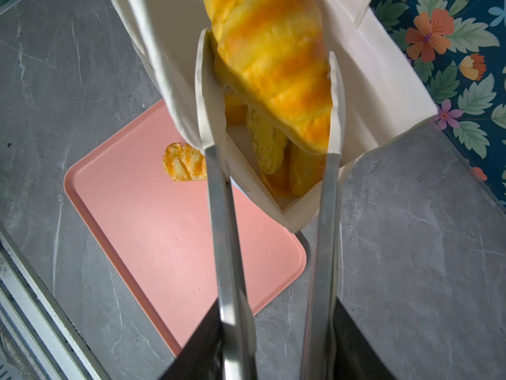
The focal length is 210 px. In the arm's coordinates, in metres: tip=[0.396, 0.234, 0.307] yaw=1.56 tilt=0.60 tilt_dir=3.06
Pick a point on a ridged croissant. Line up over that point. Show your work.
Ridged croissant: at (273, 72)
Going straight down, the gripper lands at: (265, 236)
Offset right in the picture ~ 0.001 m
Offset up in the picture ~ 0.108 m
Picture right, in the arm's axes = (cos(yaw), sin(yaw)) = (cos(1.56), sin(1.56)) = (0.011, 1.000)
Picture up, in the arm's axes = (-sin(yaw), cos(yaw)) = (-1.000, 0.011)
Move = offset right * picture right + offset up * picture up = 0.001 * (0.011, 1.000) + 0.108 * (-1.000, 0.011) = (-0.108, 0.002) m
New position = tip + move = (0.396, 0.234) + (-0.108, 0.002) = (0.288, 0.236) m
Length of the move = sqrt((-0.108)**2 + 0.002**2) = 0.108 m
Lined up already (within 0.02 m)? 0.108 >= 0.02, so no
